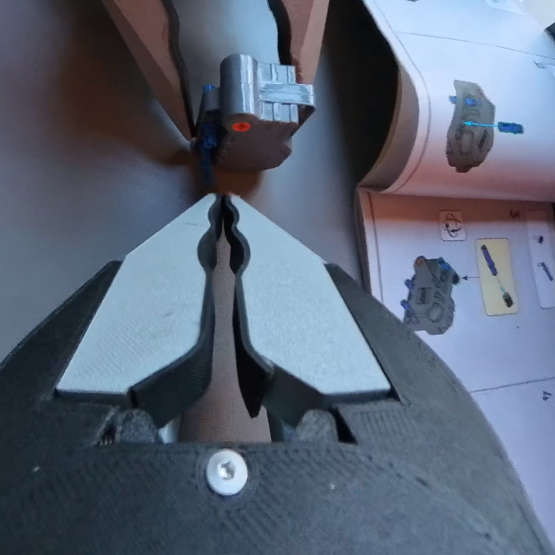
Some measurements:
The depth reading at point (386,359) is 0.077 metres.
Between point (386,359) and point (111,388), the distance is 0.053 metres.
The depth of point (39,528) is 0.045 metres.
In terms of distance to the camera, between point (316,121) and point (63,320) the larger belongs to point (316,121).
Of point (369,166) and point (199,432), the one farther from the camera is point (369,166).
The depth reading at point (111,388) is 0.064 metres.
